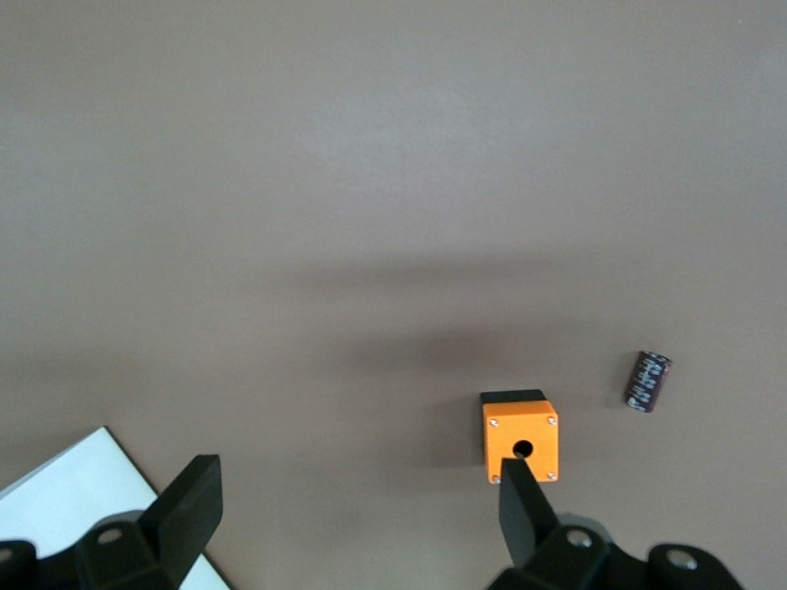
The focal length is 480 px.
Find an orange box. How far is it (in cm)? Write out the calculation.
Position in the image: (520, 418)
Opposite edges: (485, 439), (557, 434)
Span in the image = √((557 − 485)² + (439 − 434)²) = 72 px
Physical span ≈ 7.4 cm
Distance from the camera = focal length × physical span ÷ span in the image = 480 × 7.4 ÷ 72 = 49.3 cm
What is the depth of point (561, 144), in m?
0.48
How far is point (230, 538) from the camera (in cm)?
60.4
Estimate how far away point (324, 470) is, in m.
0.58
